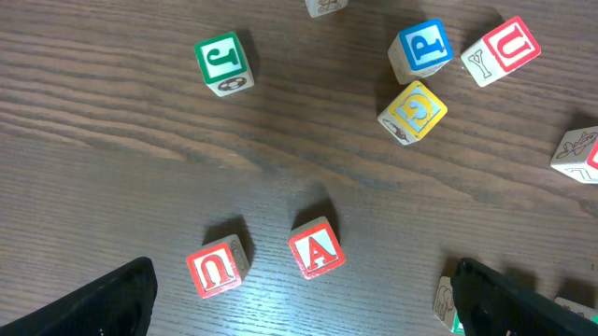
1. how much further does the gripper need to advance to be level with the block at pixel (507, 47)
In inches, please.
5.7 inches in the pointing direction.
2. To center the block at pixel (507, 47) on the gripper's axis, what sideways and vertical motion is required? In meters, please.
It's 0.138 meters right and 0.057 meters up in the gripper's frame.
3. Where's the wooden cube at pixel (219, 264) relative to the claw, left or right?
For the wooden cube at pixel (219, 264), it's left.
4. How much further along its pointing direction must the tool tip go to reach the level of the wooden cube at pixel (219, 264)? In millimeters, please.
It's 80 millimeters.
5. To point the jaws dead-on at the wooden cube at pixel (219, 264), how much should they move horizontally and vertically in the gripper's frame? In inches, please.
Move 2.1 inches left and 2.8 inches down.
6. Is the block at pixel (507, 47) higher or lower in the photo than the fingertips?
The block at pixel (507, 47) is higher in the photo.
